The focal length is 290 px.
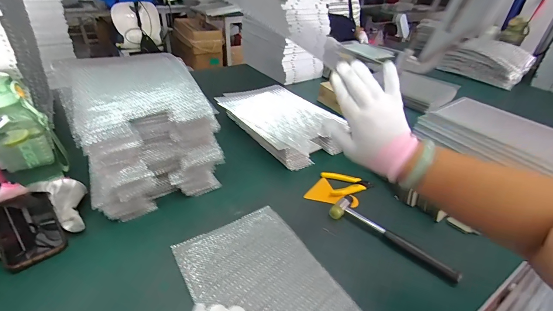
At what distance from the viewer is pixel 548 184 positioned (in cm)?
32.7

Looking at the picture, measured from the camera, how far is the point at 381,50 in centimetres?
161.4

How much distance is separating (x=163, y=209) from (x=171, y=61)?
0.307 m

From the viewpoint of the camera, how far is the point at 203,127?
536 millimetres

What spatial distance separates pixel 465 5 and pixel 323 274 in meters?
0.414

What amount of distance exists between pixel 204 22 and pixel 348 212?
258.7 centimetres

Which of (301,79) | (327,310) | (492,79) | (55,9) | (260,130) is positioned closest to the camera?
(327,310)

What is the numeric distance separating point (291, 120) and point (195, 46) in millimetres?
1907

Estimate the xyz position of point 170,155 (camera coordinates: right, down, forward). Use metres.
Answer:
(-0.199, 0.000, 0.539)

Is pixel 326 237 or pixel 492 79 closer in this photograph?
pixel 326 237

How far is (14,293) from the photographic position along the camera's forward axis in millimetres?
432

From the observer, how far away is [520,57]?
127.2 centimetres

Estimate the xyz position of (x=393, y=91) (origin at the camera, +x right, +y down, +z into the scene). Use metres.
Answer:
(0.159, -0.087, 0.389)

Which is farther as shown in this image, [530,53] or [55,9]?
[55,9]

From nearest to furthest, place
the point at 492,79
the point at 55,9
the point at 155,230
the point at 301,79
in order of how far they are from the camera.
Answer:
the point at 155,230
the point at 301,79
the point at 492,79
the point at 55,9

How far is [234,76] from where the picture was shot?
1370 mm

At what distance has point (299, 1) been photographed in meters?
1.020

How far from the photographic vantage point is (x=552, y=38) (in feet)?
3.836

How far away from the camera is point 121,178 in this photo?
47.6 cm

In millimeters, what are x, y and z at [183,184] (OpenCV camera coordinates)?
(-184, 57, 564)

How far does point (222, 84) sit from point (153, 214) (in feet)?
3.238

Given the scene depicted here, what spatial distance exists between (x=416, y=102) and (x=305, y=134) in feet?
1.802

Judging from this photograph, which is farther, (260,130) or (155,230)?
(260,130)
